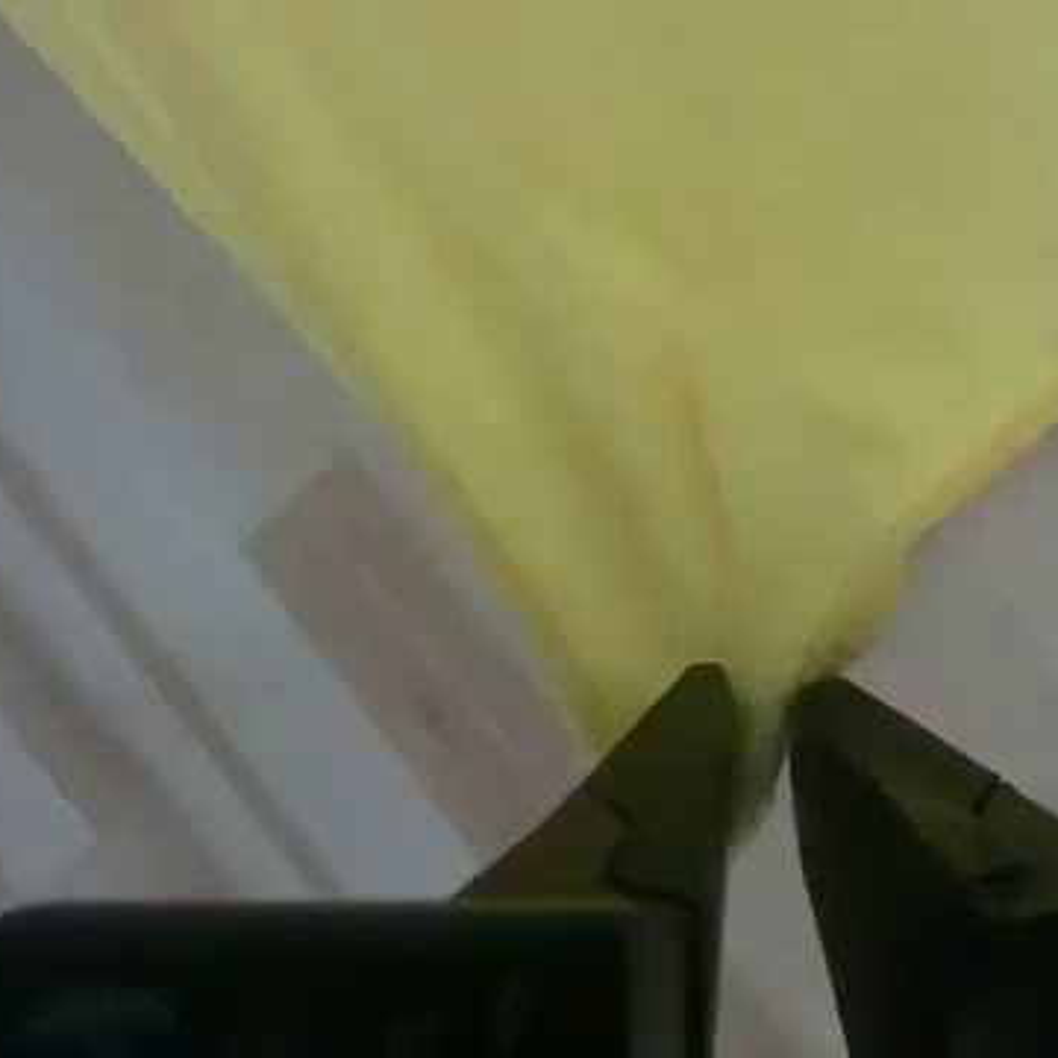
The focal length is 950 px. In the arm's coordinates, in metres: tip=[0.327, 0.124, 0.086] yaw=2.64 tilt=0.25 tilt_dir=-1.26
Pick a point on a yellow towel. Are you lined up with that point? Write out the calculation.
Yellow towel: at (724, 254)
Spot straight below the gripper: (801, 530)
Gap right in the picture: about -0.015 m
Gap up in the picture: about 0.057 m
Picture right, in the arm's axes = (cos(yaw), sin(yaw)) = (cos(2.64), sin(2.64)) = (-0.877, 0.481)
Picture up, in the arm's axes = (-sin(yaw), cos(yaw)) = (-0.481, -0.877)
Move = gap right * picture right + gap up * picture up = -0.015 * (-0.877, 0.481) + 0.057 * (-0.481, -0.877) = (-0.014, -0.057) m
Goal = tip + move = (0.327, 0.124) + (-0.014, -0.057) = (0.313, 0.067) m
Distance to move = sqrt((-0.014)^2 + (-0.057)^2) = 0.059 m
Lined up (within 0.02 m)? 0.059 >= 0.02, so no
